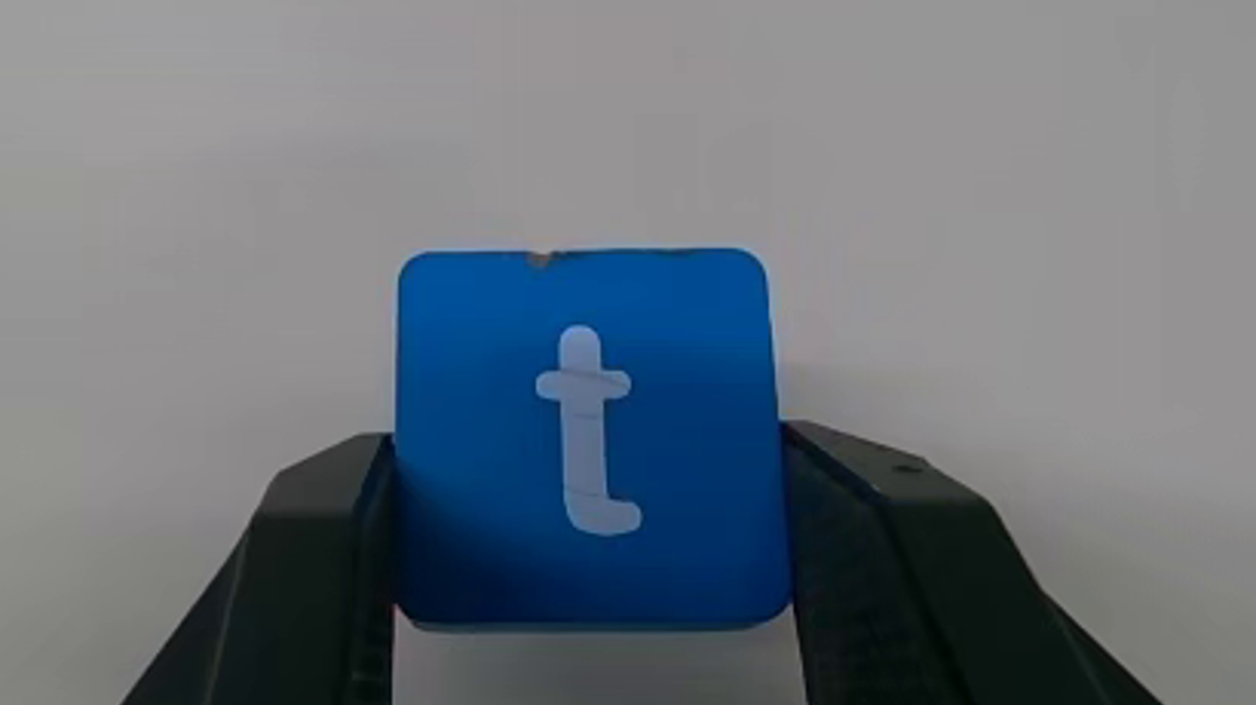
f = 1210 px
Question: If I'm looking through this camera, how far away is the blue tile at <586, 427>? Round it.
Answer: 4 inches.

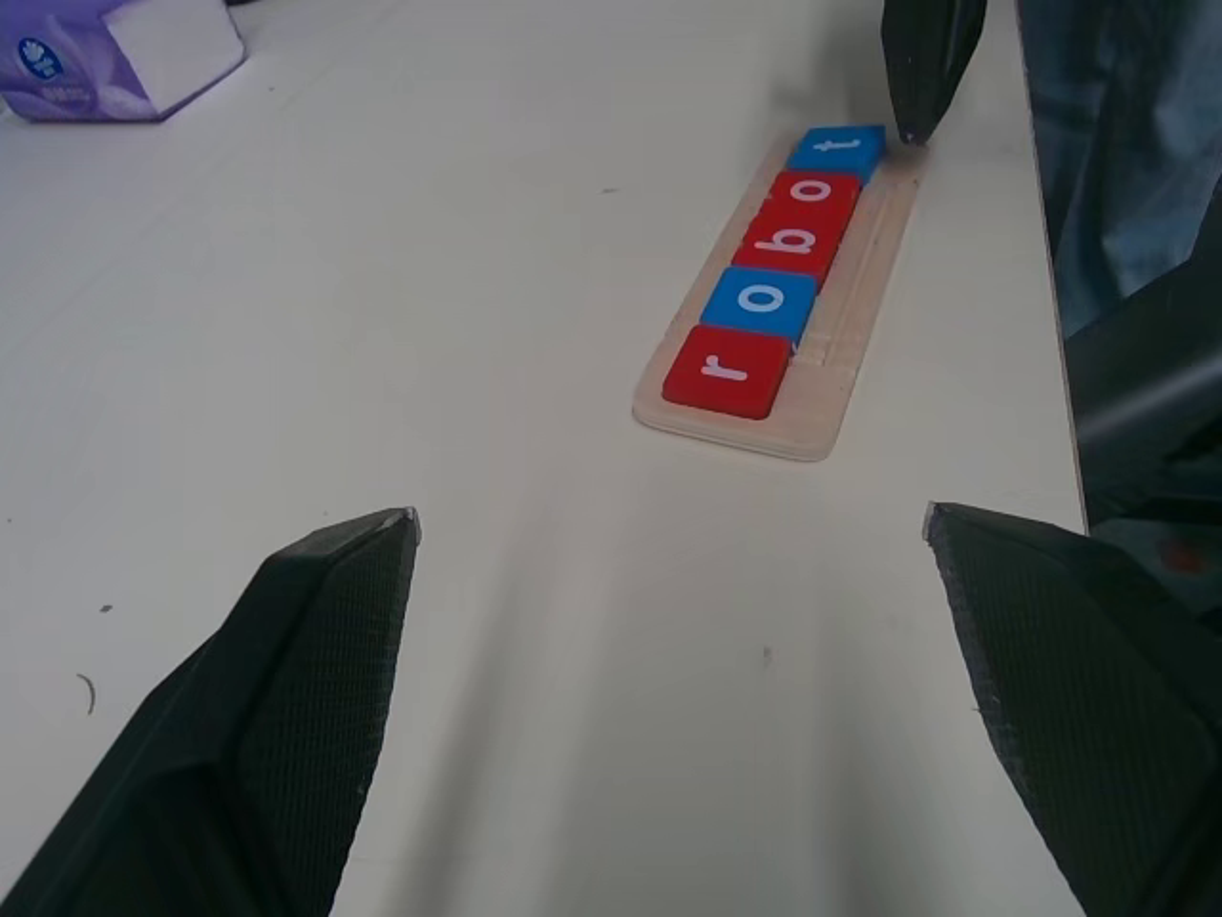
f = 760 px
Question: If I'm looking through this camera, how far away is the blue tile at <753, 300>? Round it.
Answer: 9 inches.

